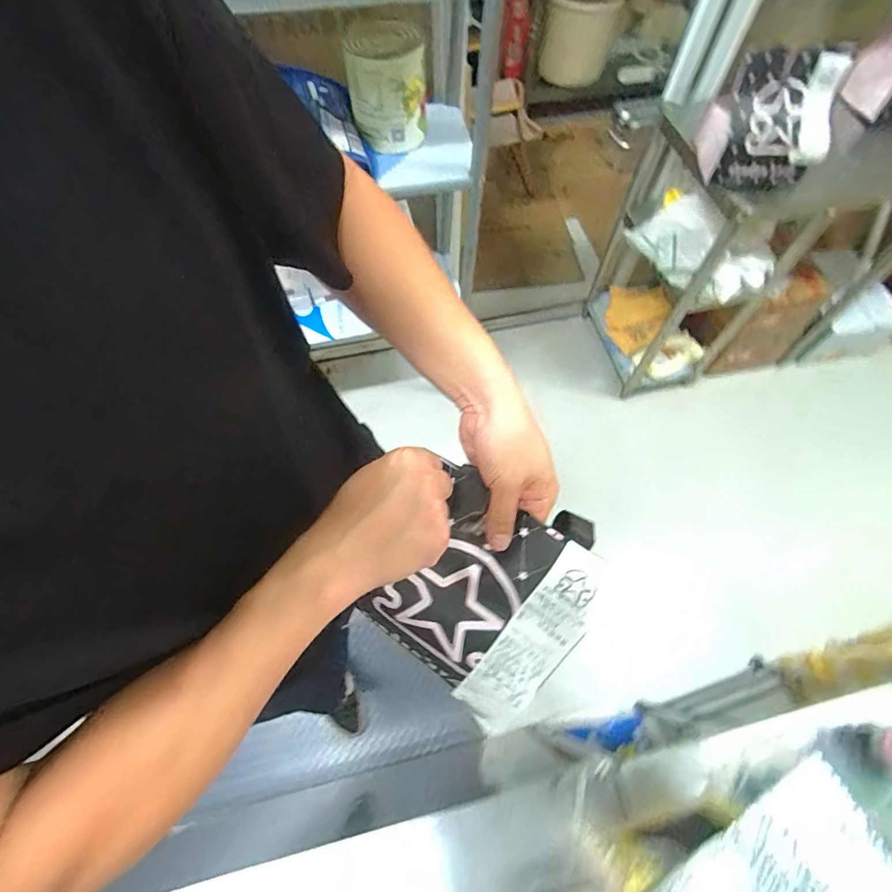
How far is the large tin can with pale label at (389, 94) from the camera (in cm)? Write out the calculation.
Edges: (383, 19), (385, 154)
Actual size ≈ 27.6 cm
Size in the image = √((385 − 383)² + (154 − 19)²) = 135 px
Focal length ≈ 460 px
Depth = focal length × actual size ÷ size in the image = 460 × 27.6 ÷ 135 = 94.0 cm
